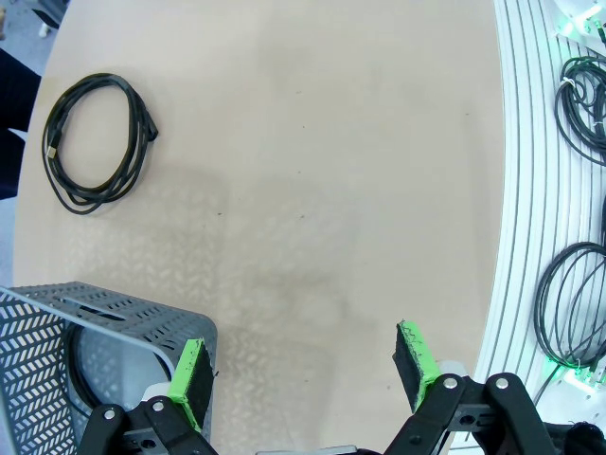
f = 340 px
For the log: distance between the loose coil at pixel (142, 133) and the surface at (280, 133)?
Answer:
around 14.8cm
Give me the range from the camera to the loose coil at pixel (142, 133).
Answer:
around 32.7cm
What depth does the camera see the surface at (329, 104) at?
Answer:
around 32.8cm
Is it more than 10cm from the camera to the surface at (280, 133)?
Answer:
yep
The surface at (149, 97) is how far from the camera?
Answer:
around 33.7cm
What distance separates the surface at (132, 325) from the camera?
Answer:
around 24.1cm
